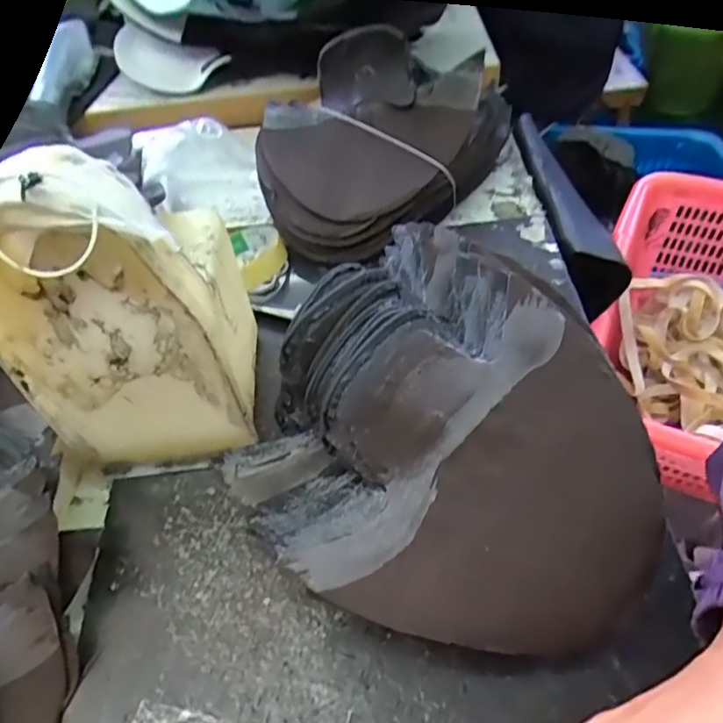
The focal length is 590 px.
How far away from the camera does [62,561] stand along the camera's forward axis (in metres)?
0.326

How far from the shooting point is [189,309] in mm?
289

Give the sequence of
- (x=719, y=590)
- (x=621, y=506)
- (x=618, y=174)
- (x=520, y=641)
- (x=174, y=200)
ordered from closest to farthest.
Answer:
(x=719, y=590) → (x=520, y=641) → (x=621, y=506) → (x=174, y=200) → (x=618, y=174)

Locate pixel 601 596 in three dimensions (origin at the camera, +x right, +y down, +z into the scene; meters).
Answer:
(0.112, 0.110, 0.275)

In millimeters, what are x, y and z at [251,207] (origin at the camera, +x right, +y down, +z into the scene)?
(-111, -155, 590)

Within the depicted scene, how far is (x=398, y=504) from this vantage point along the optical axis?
11.17 inches

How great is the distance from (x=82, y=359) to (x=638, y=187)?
68.8 cm

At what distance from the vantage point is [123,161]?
543 mm

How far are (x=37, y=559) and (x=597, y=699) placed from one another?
30.3cm

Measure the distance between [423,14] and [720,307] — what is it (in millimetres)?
450

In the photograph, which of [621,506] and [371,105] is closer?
[621,506]

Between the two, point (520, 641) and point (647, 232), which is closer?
point (520, 641)

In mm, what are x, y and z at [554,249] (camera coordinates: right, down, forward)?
(161, -93, 487)

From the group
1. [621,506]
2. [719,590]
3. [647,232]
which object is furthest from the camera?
[647,232]

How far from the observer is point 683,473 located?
591 mm

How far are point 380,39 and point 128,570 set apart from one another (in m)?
0.446

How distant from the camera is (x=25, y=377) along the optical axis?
32.1 centimetres

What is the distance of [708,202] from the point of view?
0.733 m

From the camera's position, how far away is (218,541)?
1.189ft

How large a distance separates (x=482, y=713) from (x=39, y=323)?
0.295 meters

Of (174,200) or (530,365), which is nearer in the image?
(530,365)

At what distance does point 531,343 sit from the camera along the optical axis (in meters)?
0.319

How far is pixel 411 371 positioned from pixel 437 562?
0.301 ft
